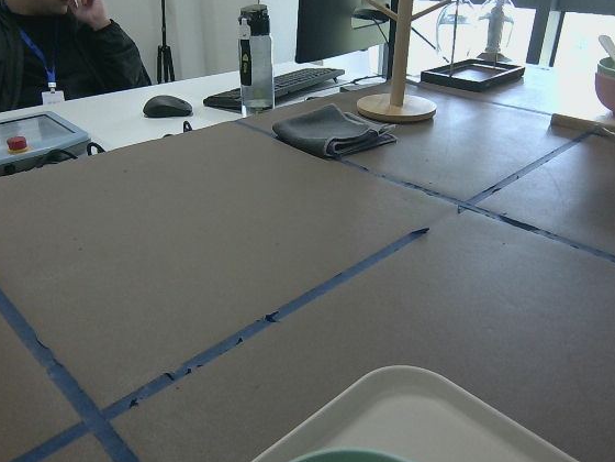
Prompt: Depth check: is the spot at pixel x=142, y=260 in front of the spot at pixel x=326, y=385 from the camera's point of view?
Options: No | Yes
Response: No

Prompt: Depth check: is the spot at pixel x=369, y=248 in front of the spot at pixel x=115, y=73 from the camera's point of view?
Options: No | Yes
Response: Yes

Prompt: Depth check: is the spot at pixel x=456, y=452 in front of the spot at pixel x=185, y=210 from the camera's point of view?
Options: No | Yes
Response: Yes

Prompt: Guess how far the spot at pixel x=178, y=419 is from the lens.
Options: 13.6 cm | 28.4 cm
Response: 28.4 cm

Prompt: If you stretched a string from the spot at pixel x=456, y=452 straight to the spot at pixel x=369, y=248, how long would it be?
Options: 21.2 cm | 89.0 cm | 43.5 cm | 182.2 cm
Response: 21.2 cm

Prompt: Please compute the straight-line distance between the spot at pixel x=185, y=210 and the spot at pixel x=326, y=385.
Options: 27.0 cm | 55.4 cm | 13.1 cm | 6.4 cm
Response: 27.0 cm

